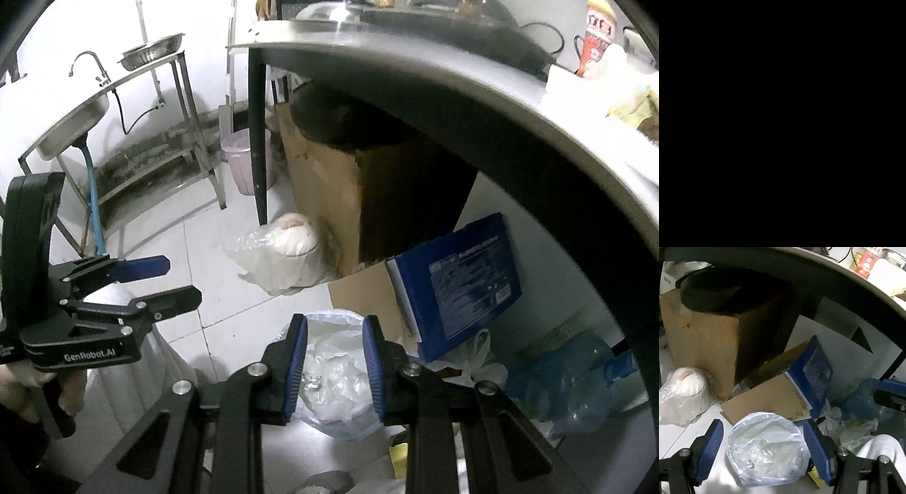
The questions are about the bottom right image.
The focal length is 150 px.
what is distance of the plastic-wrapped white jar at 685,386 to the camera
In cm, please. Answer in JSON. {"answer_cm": 49.5}
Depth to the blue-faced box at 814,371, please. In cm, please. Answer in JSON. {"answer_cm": 47.9}
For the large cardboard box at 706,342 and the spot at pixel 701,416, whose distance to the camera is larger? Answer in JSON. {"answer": "spot at pixel 701,416"}
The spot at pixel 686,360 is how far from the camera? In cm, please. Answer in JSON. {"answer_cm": 63.7}
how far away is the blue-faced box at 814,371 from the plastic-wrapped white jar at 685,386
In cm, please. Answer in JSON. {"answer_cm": 47.3}
